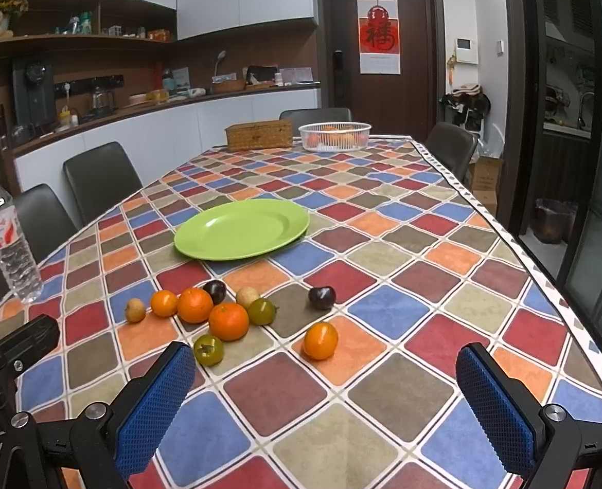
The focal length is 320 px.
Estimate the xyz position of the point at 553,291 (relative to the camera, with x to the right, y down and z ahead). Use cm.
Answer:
(30.9, 5.8, 29.6)

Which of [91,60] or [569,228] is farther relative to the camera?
[569,228]

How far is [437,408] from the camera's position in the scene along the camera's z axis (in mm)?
208

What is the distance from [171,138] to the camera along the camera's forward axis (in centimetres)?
178.5

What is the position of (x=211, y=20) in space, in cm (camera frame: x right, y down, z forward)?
(-67.1, -158.5, 177.9)

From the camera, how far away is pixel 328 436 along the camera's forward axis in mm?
200

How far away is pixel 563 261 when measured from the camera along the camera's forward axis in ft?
3.911

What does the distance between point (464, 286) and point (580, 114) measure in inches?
113.59

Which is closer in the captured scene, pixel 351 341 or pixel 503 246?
pixel 351 341

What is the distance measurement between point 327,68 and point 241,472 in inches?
99.71

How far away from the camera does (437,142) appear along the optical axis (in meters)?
0.921

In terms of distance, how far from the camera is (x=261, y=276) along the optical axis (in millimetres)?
397

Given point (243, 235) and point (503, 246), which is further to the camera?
point (243, 235)

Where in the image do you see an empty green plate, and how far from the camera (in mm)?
[242, 228], 520 mm

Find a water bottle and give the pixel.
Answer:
[10,245]

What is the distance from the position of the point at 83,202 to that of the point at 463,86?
2.472m

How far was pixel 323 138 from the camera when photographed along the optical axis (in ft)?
3.301

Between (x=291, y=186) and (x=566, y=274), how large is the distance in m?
1.440

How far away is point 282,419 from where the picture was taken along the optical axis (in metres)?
0.217
